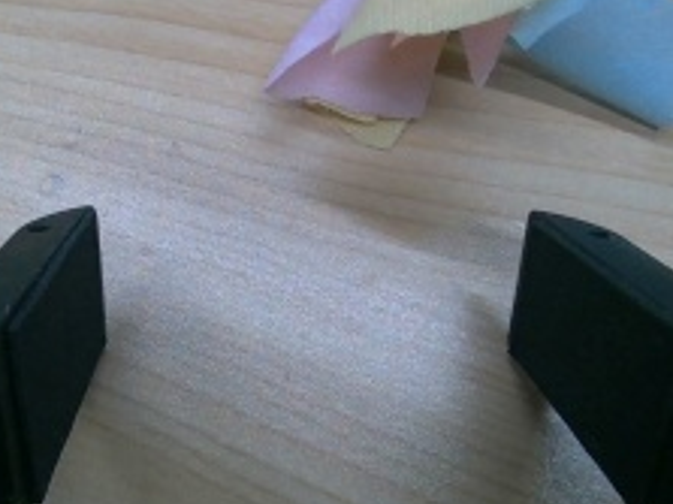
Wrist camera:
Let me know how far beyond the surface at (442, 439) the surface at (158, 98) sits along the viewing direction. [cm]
2.3 cm more distance.
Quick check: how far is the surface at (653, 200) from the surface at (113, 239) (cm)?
It comes to 9.7 cm.
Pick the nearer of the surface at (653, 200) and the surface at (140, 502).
That's the surface at (140, 502).
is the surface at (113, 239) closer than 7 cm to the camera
No.
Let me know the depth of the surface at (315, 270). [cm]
Around 11.2 cm.
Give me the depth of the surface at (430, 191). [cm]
It's roughly 12.1 cm from the lens.
